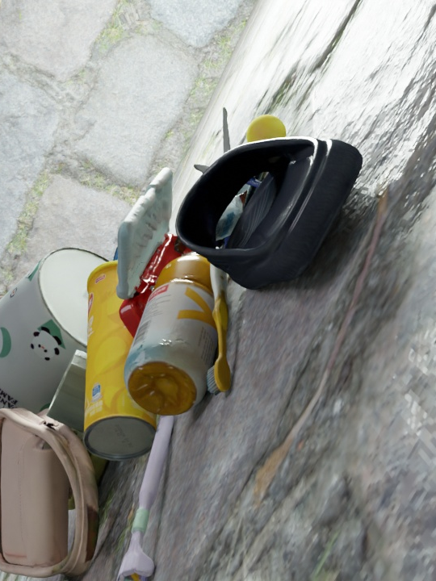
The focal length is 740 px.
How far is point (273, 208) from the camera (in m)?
0.479
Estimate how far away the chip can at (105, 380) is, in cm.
75.2
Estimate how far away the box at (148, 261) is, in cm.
77.1
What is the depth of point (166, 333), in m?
0.606
